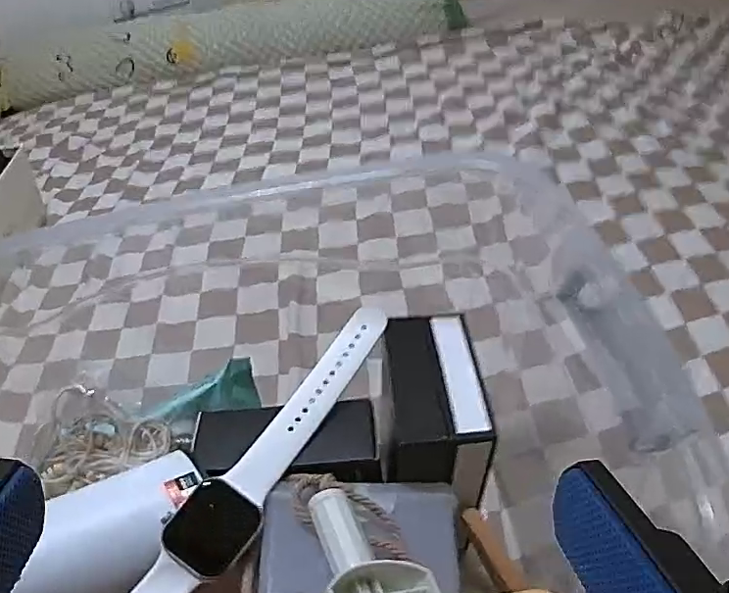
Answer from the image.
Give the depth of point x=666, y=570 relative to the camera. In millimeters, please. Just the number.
77
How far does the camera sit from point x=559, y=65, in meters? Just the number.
0.859
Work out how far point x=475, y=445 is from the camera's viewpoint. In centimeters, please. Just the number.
27.9
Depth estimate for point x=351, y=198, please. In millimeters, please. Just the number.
310
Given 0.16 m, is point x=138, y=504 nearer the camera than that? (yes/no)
No.
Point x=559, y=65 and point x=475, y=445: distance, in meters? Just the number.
0.764
